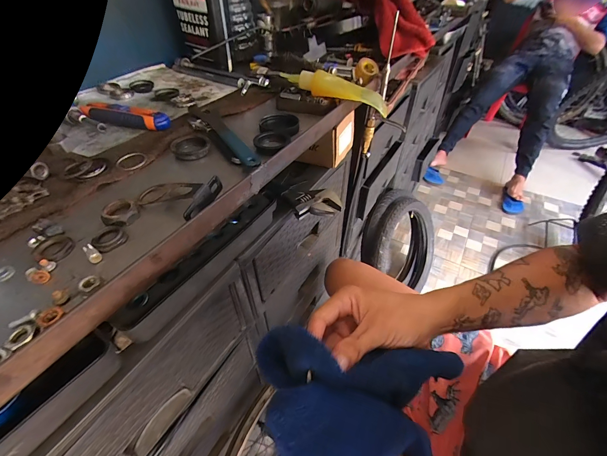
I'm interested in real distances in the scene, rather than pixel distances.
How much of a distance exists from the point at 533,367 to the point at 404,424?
19.3 centimetres

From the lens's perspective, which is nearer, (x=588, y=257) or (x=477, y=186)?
(x=588, y=257)

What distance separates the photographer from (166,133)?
0.376 meters

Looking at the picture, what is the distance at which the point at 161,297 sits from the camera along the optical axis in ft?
0.987

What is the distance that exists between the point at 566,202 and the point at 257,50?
6.407ft

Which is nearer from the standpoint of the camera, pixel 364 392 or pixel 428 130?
pixel 364 392

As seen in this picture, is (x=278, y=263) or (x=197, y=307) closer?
(x=197, y=307)

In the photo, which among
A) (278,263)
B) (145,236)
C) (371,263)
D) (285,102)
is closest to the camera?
(145,236)

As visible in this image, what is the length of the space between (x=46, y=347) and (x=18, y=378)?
19 millimetres

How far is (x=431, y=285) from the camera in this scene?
1.243 meters

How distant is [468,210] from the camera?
64.34 inches

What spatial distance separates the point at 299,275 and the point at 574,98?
2.278 m

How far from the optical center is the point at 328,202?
456mm

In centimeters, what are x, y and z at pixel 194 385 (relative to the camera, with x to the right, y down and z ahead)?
(-15.9, 23.1, 41.1)

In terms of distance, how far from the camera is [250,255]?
410 mm

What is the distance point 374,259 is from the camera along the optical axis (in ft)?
3.164

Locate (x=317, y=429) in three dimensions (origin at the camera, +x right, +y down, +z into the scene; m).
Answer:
(0.010, 0.147, 0.205)

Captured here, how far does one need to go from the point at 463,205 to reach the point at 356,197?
117.4 centimetres

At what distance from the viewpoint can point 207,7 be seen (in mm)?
493

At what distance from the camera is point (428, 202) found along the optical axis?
1.795 meters

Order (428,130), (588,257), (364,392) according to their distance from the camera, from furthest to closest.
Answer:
(428,130) > (588,257) > (364,392)

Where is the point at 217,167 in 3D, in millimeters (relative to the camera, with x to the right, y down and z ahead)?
(-103, -73, 337)

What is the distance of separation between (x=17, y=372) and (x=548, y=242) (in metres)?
1.952
